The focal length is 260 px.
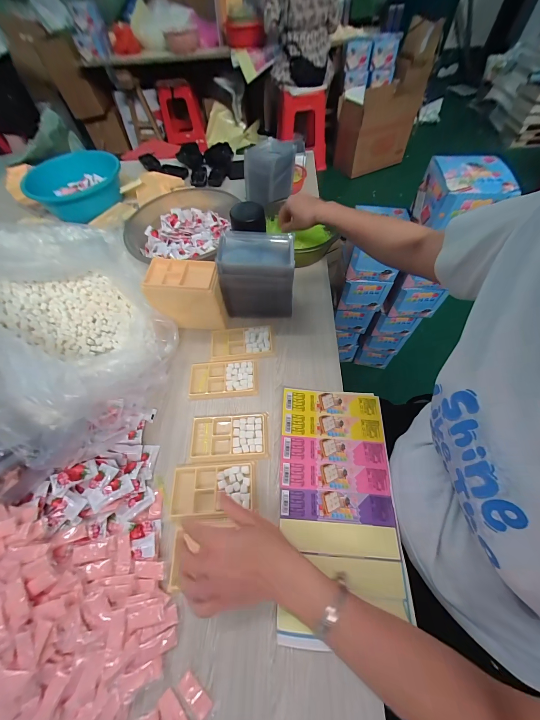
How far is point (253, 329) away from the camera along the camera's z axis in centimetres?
55.3

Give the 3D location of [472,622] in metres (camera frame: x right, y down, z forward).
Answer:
(0.249, 0.323, 0.315)

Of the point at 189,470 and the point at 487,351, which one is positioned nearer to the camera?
the point at 487,351

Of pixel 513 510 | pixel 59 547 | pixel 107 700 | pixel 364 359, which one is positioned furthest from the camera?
pixel 364 359

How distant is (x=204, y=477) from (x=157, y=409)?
0.162 metres

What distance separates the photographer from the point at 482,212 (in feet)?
0.941

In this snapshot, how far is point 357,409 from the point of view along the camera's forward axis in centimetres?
46.4

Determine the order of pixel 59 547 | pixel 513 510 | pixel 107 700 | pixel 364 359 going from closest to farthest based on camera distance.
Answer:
pixel 513 510 < pixel 107 700 < pixel 59 547 < pixel 364 359

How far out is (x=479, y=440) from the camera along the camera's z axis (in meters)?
0.238

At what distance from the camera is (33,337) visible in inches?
20.60

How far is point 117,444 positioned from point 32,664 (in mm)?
249

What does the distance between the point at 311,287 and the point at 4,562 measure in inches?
27.16

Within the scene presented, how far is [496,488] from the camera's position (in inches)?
8.63

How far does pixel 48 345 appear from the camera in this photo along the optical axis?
53.8cm

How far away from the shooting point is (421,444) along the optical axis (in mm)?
407

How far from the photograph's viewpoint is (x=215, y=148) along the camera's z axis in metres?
1.002

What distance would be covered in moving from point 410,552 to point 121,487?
1.433ft

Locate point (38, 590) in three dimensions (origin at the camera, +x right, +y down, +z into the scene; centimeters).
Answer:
(-29.3, 29.1, 32.3)

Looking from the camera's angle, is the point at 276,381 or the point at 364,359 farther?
the point at 364,359

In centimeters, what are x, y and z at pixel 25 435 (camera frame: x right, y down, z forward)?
(-34.9, 10.7, 36.5)

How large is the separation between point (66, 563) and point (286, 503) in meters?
0.310

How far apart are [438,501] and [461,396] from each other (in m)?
0.177
